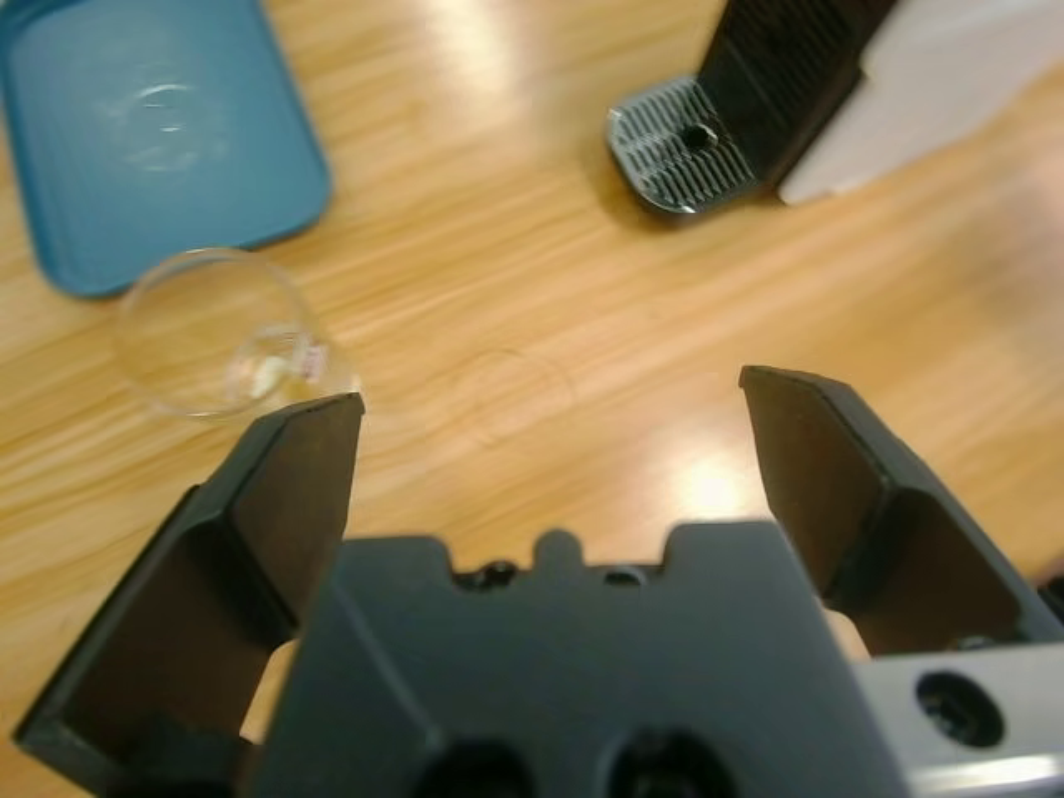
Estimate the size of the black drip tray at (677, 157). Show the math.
Real size ≈ 8.3 cm
Edge pixels: (640, 93), (709, 207)
Size in the image = √((709 − 640)² + (207 − 93)²) = 133 px
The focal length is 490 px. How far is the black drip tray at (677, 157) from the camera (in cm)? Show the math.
Distance from the camera = focal length × real size ÷ size in the image = 490 × 8.3 ÷ 133 = 30.6 cm
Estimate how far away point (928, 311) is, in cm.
32.4
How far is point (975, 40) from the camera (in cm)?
22.1
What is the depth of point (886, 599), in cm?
7.8
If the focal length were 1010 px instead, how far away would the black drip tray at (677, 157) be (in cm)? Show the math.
Distance from the camera = focal length × real size ÷ size in the image = 1010 × 8.3 ÷ 133 = 63.0 cm
